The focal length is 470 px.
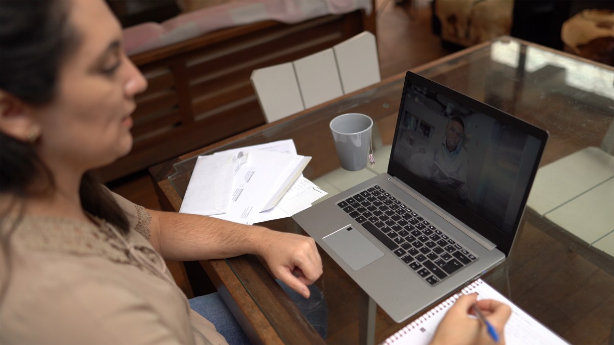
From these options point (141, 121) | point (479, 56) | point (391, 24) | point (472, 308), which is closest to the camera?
point (472, 308)

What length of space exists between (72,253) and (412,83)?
686 millimetres

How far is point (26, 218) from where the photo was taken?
1.93 feet

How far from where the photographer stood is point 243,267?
3.04 ft

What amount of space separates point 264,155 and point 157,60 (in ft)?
4.31

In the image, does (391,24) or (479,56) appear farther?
(391,24)

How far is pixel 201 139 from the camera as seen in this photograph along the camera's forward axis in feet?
8.45

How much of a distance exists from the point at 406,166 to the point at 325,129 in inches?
15.2

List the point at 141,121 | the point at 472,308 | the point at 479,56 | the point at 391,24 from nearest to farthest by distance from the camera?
the point at 472,308
the point at 479,56
the point at 141,121
the point at 391,24

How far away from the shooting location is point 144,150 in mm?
2424

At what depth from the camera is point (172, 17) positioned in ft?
8.66

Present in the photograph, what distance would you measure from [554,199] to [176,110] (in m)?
1.91

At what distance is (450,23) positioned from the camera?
330 centimetres

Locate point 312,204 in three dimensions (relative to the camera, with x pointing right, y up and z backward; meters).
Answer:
(0.01, -0.07, -1.05)

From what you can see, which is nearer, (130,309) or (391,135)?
(130,309)

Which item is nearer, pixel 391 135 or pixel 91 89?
pixel 91 89

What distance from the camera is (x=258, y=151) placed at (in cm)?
127

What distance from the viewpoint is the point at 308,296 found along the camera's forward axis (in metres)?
0.83

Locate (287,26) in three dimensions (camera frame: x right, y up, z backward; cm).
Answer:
(-11, 80, -261)

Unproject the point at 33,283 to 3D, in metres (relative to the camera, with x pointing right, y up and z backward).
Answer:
(-0.31, -0.13, -0.54)

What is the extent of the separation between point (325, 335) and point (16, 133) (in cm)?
53

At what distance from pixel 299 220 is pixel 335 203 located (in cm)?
9

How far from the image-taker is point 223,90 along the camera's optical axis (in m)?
2.54
